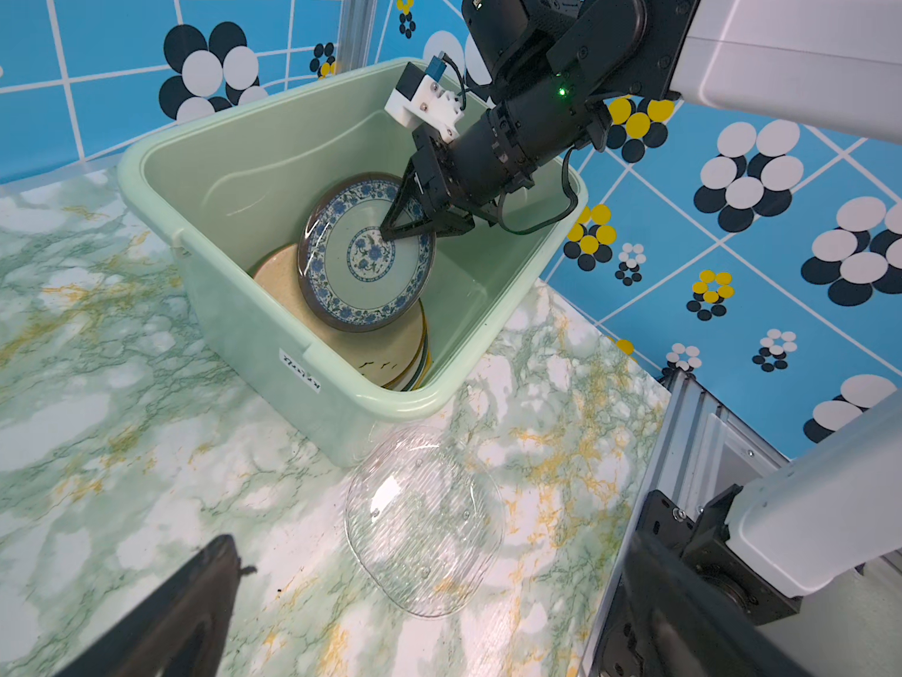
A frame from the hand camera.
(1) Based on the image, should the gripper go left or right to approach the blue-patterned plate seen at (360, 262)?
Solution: Left.
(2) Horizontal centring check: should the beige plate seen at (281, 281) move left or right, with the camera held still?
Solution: Right.
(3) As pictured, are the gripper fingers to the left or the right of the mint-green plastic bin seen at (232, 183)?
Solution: Right.
